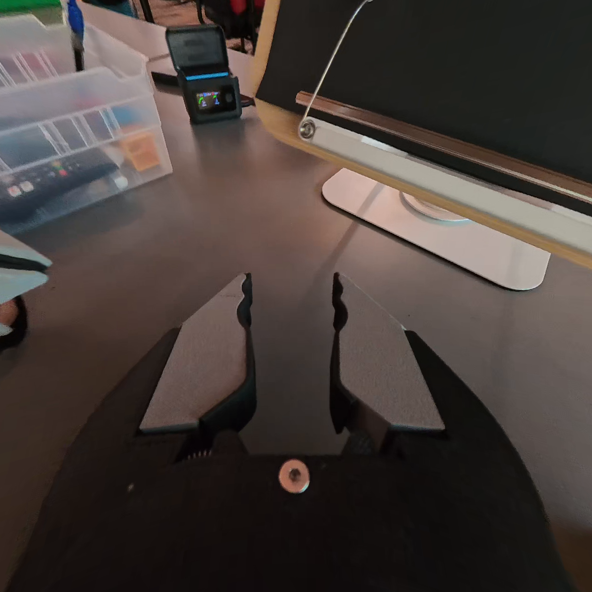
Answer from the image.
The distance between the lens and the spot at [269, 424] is 16.0 cm.
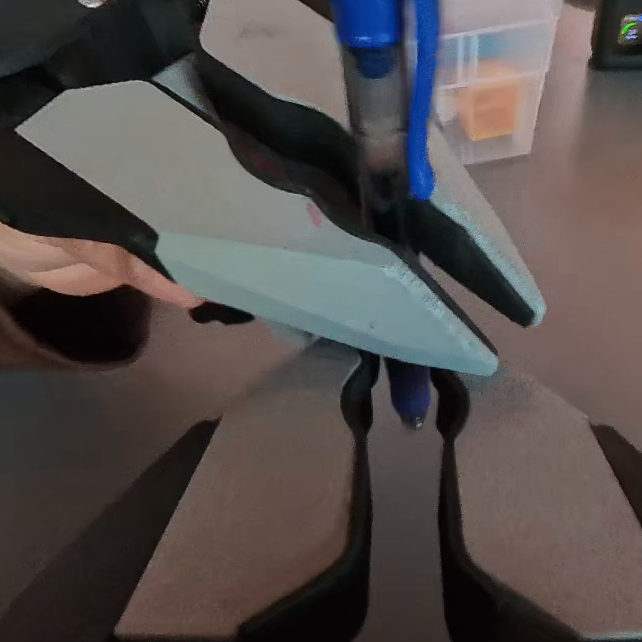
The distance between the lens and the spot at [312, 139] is 12.6 cm.
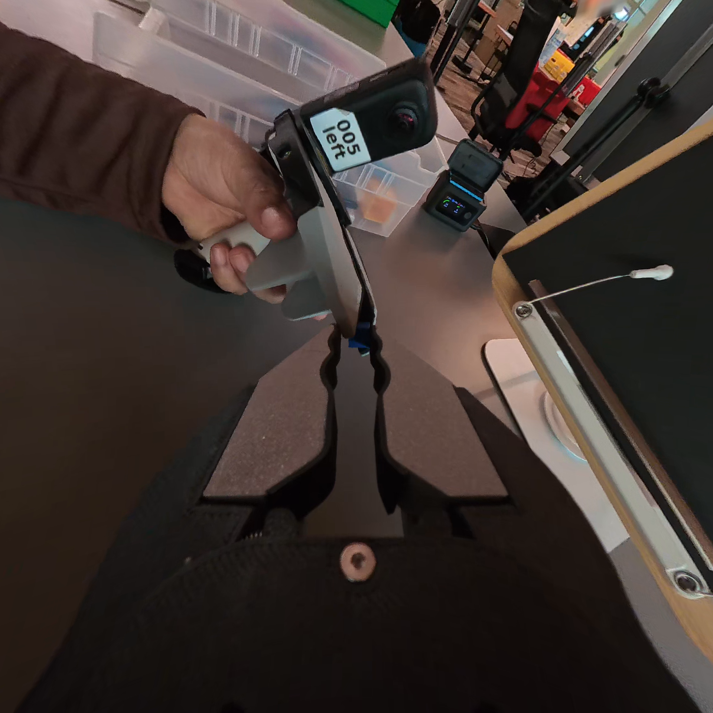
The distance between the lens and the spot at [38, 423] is 16.1 cm.
